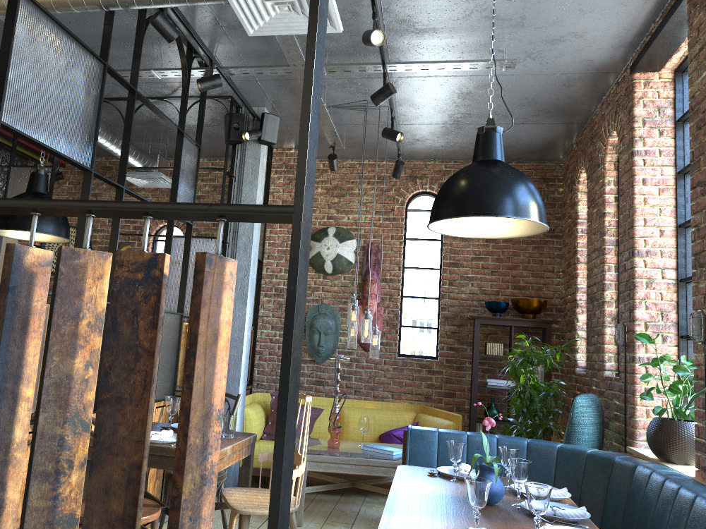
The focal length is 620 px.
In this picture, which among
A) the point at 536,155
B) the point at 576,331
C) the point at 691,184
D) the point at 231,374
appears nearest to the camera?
the point at 691,184

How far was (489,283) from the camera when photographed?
649 cm

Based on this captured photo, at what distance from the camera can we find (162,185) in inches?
262

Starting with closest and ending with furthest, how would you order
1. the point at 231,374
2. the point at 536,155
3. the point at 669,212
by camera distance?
the point at 669,212 → the point at 231,374 → the point at 536,155

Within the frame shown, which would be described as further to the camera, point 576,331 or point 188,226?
point 576,331

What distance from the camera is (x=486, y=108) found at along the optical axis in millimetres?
5264

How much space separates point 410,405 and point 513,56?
3.53 meters

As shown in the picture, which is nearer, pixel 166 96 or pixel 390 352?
pixel 166 96

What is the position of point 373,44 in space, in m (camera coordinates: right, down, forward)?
(0.11, -1.21, 3.40)

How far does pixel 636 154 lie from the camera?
418 centimetres

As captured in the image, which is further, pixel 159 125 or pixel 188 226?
pixel 159 125

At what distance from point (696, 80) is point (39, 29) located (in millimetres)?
3127

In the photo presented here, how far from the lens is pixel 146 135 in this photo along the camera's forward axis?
6374 mm

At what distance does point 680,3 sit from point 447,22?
1239 mm

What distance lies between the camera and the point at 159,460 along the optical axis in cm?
304

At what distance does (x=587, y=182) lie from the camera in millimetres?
5401

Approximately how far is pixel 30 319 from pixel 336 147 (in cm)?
546

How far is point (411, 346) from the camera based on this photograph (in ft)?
21.7

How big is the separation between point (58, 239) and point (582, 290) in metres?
4.37

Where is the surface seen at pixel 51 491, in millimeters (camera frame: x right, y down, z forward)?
(-324, 245, 649)

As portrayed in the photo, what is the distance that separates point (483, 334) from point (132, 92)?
4256 mm

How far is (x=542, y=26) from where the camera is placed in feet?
12.9

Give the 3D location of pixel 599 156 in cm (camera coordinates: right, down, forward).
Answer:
(190, -85, 503)
